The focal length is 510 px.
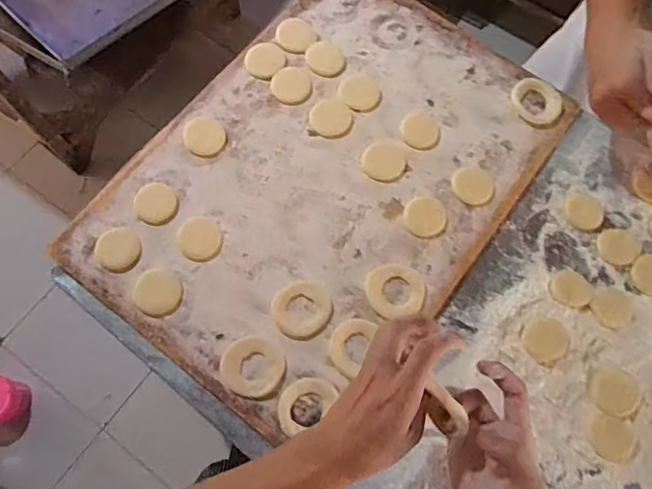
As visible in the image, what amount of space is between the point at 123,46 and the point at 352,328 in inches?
54.74

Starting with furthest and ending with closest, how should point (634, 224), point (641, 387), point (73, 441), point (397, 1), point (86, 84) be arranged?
point (86, 84) → point (73, 441) → point (397, 1) → point (634, 224) → point (641, 387)

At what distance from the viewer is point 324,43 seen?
73.4cm

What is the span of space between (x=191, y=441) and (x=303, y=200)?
1.04m

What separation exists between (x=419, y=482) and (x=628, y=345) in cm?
29.9

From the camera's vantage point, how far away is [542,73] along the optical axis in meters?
0.92

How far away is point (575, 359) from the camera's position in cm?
60.0

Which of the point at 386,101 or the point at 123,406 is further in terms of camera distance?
the point at 123,406

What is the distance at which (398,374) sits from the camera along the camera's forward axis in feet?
1.35

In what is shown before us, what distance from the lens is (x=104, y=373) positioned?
4.941ft

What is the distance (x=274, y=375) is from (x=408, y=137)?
355mm

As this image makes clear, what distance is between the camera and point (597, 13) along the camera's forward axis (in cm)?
63.1

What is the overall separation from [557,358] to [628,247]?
0.588 ft

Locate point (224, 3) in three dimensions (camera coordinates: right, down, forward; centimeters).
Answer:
(-35.4, -83.7, 177.8)

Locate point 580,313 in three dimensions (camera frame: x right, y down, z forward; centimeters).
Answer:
(30.6, 8.3, 61.6)

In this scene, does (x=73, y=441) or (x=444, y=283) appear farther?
(x=73, y=441)

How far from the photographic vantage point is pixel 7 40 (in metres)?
1.65

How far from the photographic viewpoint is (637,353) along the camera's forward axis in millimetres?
609

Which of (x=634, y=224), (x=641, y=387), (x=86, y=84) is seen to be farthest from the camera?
(x=86, y=84)

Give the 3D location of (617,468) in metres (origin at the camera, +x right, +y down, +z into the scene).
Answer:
(0.325, 0.250, 0.570)

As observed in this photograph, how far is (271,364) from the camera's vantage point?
58.6cm

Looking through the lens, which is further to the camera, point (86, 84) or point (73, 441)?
point (86, 84)

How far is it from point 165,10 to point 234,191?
1.26 metres
